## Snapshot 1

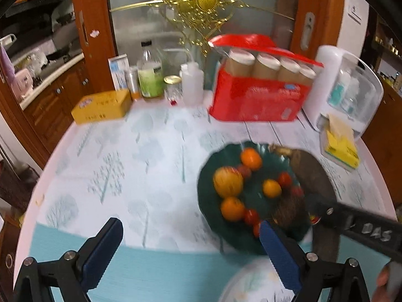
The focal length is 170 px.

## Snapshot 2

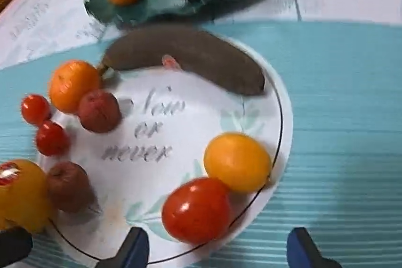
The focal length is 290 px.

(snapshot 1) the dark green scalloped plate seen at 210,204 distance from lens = 280 mm
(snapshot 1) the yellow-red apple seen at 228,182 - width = 52 mm
